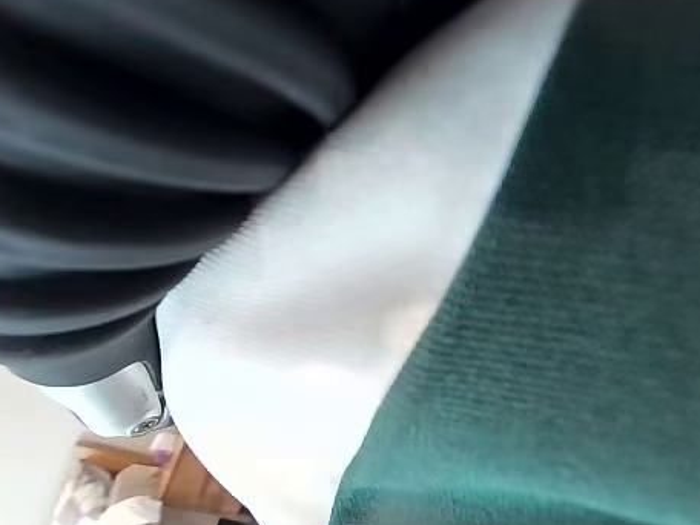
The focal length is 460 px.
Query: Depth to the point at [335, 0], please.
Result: Estimated at 0.055 m.
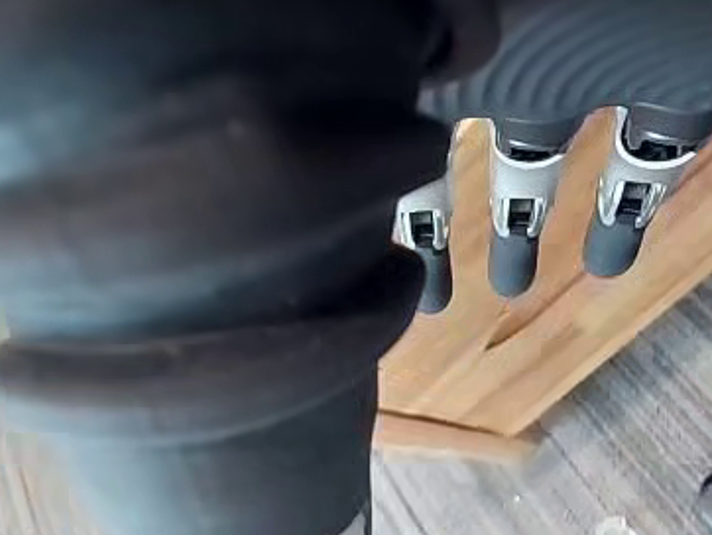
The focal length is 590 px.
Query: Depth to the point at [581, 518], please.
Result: Estimated at 0.559 m.
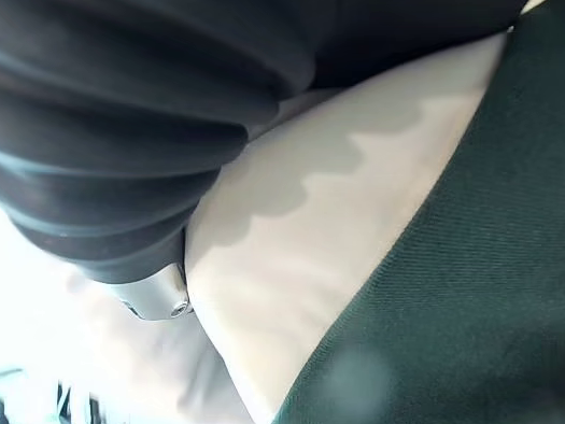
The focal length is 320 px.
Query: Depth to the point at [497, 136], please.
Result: Estimated at 0.071 m.
